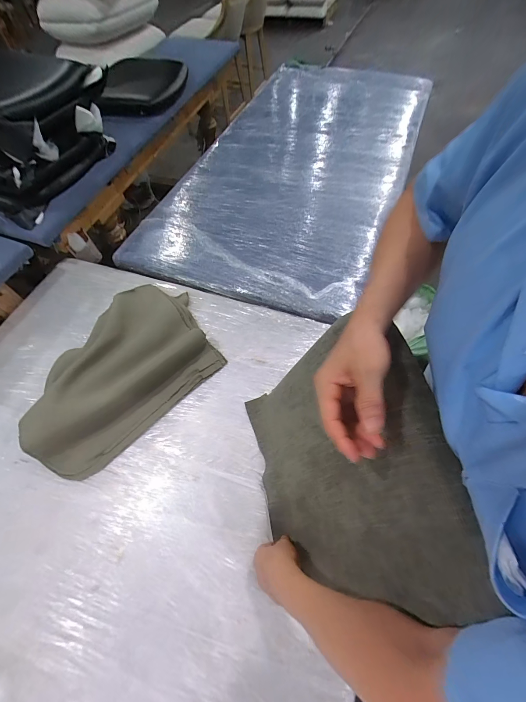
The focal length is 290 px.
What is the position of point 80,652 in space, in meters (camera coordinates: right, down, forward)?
(-0.329, 0.545, 0.527)

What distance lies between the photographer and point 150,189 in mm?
2141

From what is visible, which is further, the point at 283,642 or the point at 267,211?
the point at 267,211

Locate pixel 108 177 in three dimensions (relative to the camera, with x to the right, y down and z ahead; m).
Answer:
(-0.600, -0.677, 1.135)

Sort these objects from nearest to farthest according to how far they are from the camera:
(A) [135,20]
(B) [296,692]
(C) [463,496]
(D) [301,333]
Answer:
(C) [463,496] → (B) [296,692] → (D) [301,333] → (A) [135,20]

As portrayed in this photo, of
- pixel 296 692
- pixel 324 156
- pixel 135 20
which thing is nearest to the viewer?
pixel 296 692

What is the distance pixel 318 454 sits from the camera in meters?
0.495

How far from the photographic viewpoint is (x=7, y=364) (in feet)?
2.755

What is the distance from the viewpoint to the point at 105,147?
1.088m

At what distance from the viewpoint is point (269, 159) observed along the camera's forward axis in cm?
125.6

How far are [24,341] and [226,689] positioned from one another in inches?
38.00

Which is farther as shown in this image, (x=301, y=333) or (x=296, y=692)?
(x=301, y=333)

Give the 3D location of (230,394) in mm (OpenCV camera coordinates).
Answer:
(-85, 113, 761)

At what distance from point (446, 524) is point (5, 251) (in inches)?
48.73

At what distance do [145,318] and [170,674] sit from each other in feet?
2.493

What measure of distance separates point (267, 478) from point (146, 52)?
1998 mm

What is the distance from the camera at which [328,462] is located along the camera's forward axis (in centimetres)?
47.0

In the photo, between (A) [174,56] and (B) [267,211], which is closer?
(B) [267,211]

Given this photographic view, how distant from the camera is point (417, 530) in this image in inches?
12.77

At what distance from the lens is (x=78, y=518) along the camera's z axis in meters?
0.641

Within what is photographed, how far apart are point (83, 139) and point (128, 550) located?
4.086 ft

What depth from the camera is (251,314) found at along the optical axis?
0.884 metres

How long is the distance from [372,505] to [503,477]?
205mm
